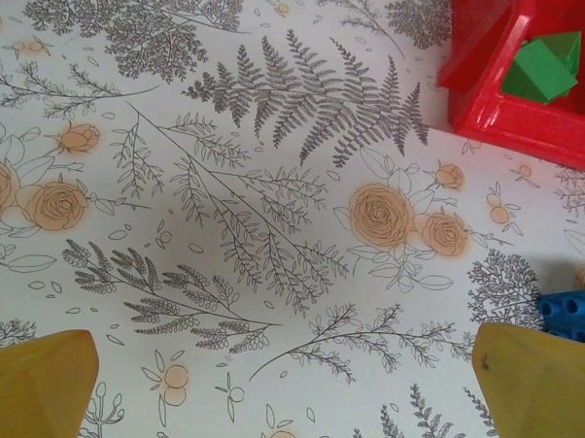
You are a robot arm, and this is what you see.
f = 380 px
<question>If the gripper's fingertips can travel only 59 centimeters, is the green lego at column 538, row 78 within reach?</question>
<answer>Yes</answer>
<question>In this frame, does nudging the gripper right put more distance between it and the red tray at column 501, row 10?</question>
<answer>No</answer>
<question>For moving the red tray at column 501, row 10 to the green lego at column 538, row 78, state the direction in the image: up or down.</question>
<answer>Down</answer>
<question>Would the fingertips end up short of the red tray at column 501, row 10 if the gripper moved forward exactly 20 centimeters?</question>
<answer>No</answer>
